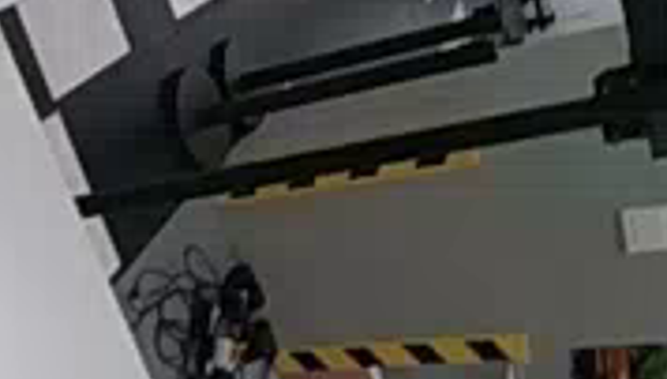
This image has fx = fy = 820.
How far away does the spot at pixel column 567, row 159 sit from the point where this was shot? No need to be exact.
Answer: 217 centimetres
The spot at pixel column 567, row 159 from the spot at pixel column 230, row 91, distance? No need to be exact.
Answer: 108 centimetres
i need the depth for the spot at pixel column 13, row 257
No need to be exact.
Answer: 57 centimetres
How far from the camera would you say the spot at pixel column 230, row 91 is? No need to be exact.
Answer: 266 centimetres
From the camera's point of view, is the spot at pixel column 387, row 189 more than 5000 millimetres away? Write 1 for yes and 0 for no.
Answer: 0
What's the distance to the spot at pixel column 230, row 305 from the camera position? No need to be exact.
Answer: 238 centimetres
